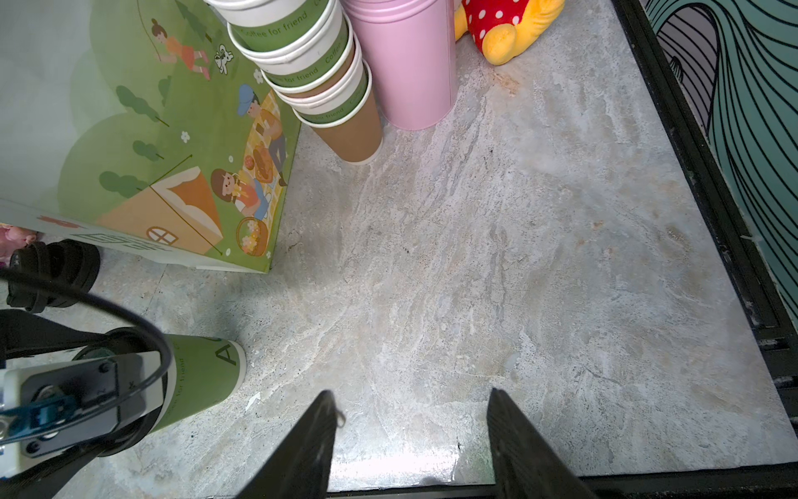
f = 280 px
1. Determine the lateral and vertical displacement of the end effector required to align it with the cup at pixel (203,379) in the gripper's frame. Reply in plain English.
In the gripper's frame, pointing the fingers straight at the cup at pixel (203,379) calls for a shift of 0.189 meters left and 0.132 meters down.
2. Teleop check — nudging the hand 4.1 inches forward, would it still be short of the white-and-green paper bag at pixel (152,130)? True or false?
true
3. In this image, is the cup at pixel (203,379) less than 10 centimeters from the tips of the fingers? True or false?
false
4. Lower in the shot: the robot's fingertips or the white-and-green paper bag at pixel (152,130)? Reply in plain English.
The robot's fingertips are lower in the shot.
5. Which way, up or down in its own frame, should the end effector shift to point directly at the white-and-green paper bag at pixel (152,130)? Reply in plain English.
In gripper coordinates, pointing straight at the white-and-green paper bag at pixel (152,130) requires the gripper to move up.
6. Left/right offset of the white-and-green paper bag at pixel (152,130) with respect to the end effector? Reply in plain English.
The left/right gap between the gripper fingers and the white-and-green paper bag at pixel (152,130) measures 0.195 meters left.
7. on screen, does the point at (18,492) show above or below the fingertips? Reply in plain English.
In the image, the point at (18,492) is below the fingertips.
